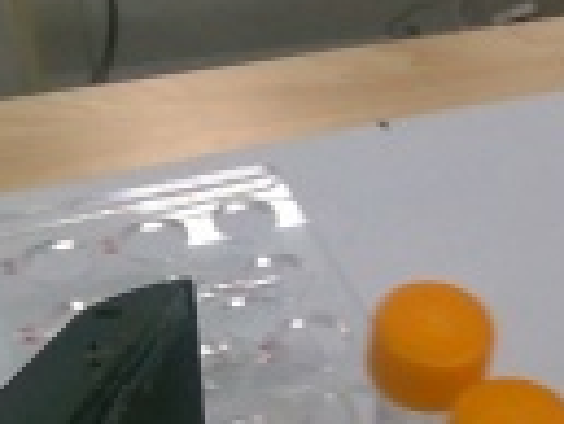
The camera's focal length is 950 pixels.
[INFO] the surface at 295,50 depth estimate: 188.5 cm.
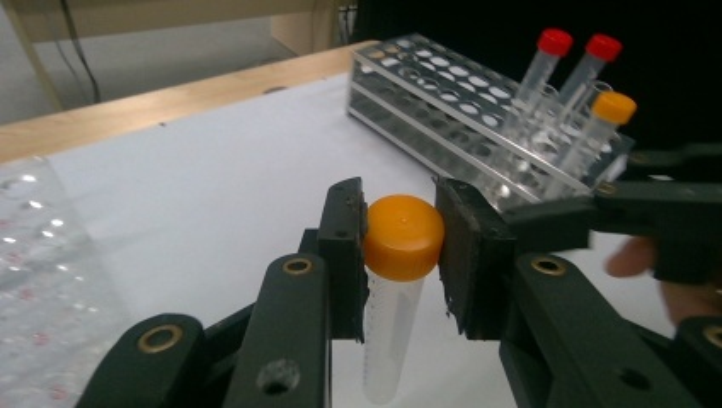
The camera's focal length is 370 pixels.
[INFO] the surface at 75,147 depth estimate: 34.9 cm.
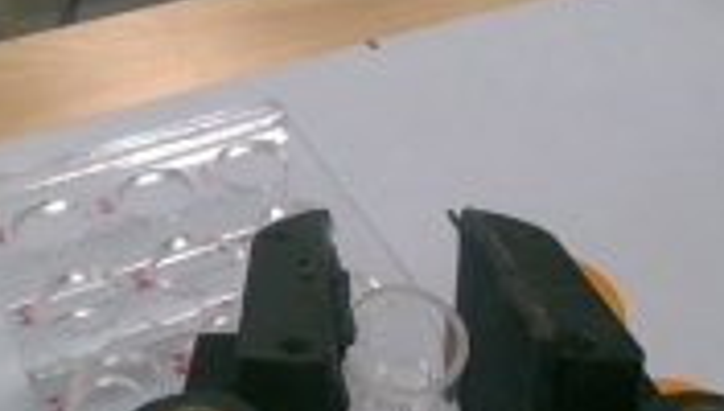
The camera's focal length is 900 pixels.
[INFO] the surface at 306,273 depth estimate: 9.5 cm.
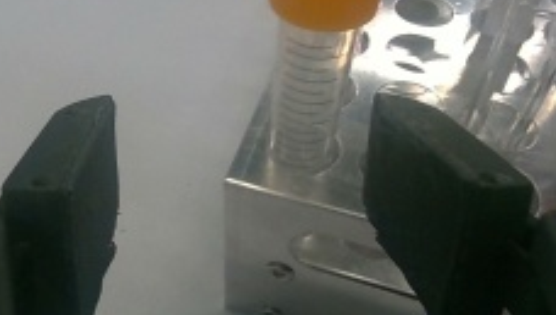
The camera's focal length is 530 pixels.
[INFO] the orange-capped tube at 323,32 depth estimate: 10.0 cm.
